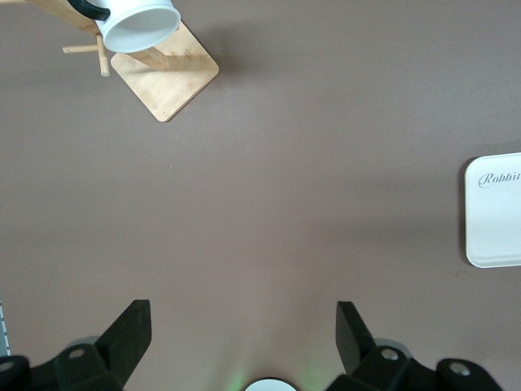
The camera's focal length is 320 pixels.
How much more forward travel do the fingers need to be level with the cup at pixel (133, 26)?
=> 20.5 cm
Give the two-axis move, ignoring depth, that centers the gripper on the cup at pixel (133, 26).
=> 13.5 cm left, 23.7 cm up
